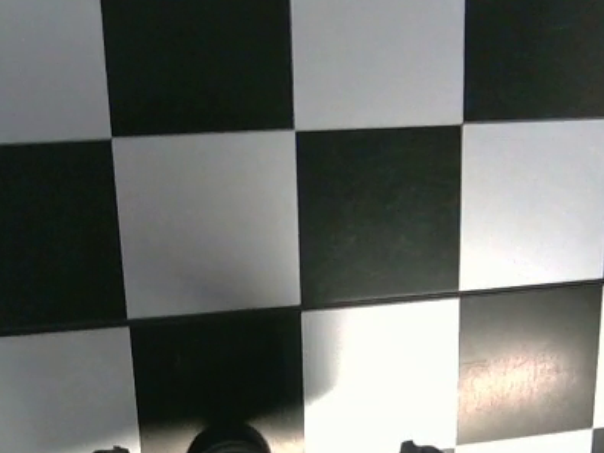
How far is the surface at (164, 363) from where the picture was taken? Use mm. 107
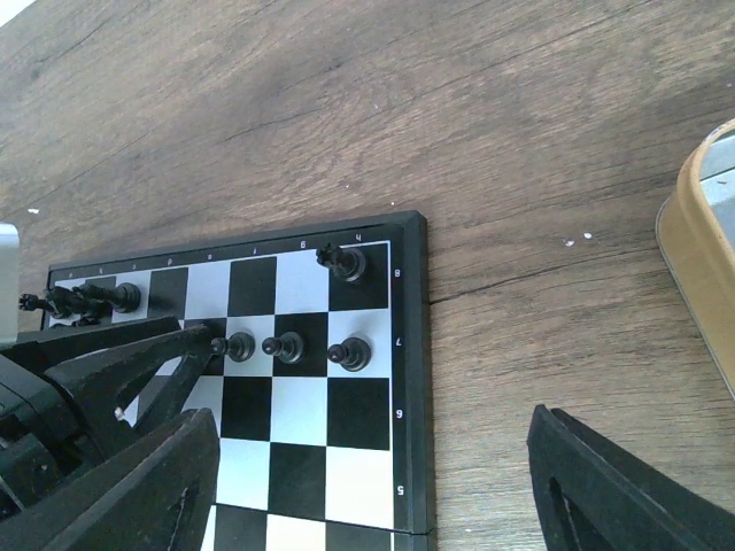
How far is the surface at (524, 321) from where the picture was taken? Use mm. 199
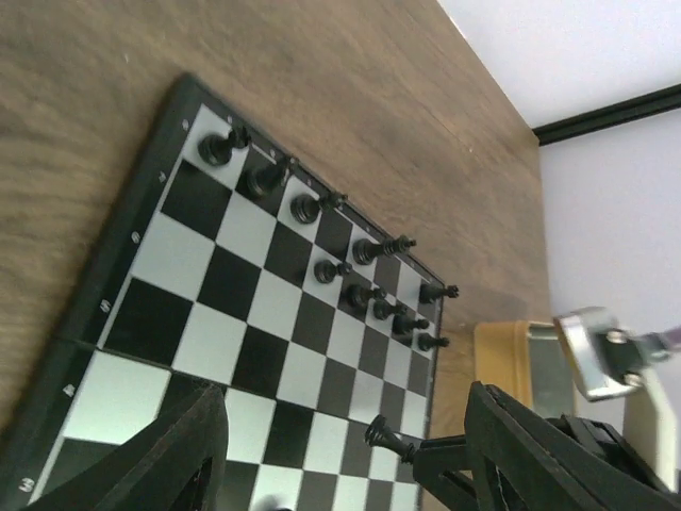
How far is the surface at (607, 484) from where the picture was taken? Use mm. 53
